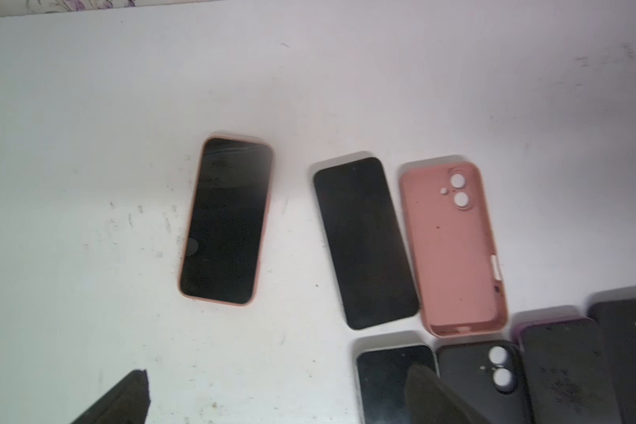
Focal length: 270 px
If tape were laid horizontally from the left edge of the picture, which would it reach only using more tape, the bare phone at (x=364, y=240) or the cased phone at (x=226, y=220)?
A) the cased phone
B) the bare phone
B
Would the bare phone at (x=364, y=240) have to shift left in the image to move horizontally toward the cased phone at (x=226, y=220)?
A) yes
B) no
A
